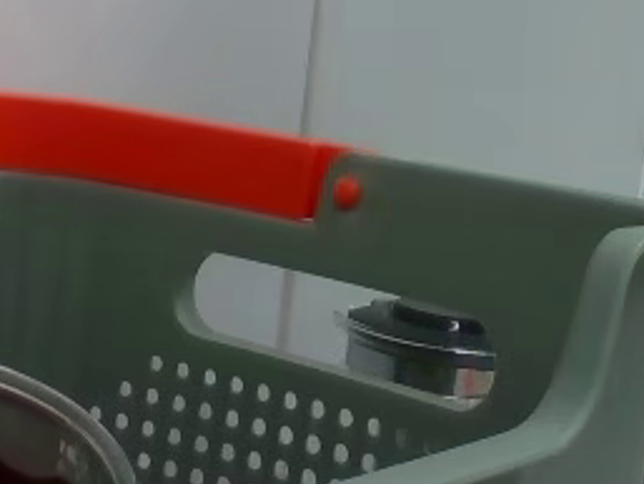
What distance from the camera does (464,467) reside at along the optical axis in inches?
9.95

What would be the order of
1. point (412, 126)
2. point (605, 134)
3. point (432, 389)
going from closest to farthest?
point (432, 389) < point (412, 126) < point (605, 134)

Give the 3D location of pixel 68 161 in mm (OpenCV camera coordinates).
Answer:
(-79, -25, 478)

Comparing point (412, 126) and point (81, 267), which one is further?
point (412, 126)

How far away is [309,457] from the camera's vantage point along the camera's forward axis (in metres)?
0.43

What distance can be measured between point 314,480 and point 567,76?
1.512 ft

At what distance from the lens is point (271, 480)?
441 mm

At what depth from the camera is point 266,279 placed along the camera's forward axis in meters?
0.64

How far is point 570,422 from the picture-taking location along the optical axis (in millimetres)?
280

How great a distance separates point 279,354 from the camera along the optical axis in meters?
0.45

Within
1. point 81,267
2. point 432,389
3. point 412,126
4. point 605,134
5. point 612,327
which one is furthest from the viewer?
point 605,134

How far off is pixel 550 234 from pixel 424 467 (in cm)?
13.9

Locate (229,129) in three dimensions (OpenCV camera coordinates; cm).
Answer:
(-2.8, -3.4, 45.3)

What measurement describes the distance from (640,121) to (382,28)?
309 mm

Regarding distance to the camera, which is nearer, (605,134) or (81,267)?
(81,267)

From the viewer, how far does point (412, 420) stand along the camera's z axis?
0.41m

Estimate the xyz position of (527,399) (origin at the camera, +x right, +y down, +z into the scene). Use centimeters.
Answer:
(5.2, 4.0, 38.4)

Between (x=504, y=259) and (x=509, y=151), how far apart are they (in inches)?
16.64

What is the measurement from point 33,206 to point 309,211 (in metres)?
0.10

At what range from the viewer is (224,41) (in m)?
0.60

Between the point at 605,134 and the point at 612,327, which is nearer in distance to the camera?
the point at 612,327

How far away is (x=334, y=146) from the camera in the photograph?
434 millimetres

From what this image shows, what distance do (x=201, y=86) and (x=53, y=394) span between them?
0.885 feet
